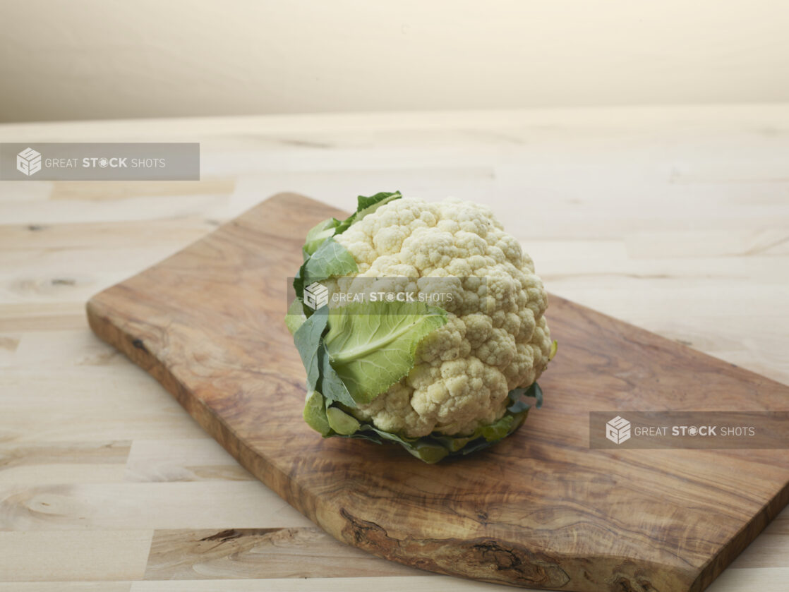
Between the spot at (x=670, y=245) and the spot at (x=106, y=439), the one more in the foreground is the spot at (x=106, y=439).
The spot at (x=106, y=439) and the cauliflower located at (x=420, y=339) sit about 23.9 cm from each other.
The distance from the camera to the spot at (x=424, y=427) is 74.8 cm.
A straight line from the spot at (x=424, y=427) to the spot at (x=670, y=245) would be 33.9 cm long.
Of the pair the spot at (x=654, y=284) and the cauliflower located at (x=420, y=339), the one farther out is the spot at (x=654, y=284).
